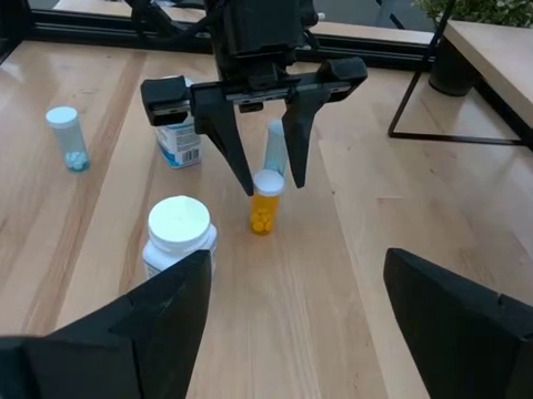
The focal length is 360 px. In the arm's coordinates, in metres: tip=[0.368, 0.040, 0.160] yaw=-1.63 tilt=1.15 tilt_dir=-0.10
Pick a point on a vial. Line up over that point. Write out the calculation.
Vial: pixel (62, 115)
Where the gripper would land: below the image
Offset right in the image ≈ -0.184 m
Offset up in the image ≈ 0.220 m
Image right, in the arm's axes = (cos(yaw), sin(yaw)) = (cos(-1.63), sin(-1.63)) = (-0.059, -0.998)
Image up, in the arm's axes = (-sin(yaw), cos(yaw)) = (0.998, -0.059)
Move = offset right × image right + offset up × image up = -0.184 × (-0.059, -0.998) + 0.220 × (0.998, -0.059) = (0.230, 0.171) m
New position = tip + move = (0.368, 0.040) + (0.230, 0.171) = (0.598, 0.211) m
Distance to move = √(0.230² + 0.171²) = 0.287 m
Already lined up (within 0.02 m)? 0.287 ≥ 0.02, so no
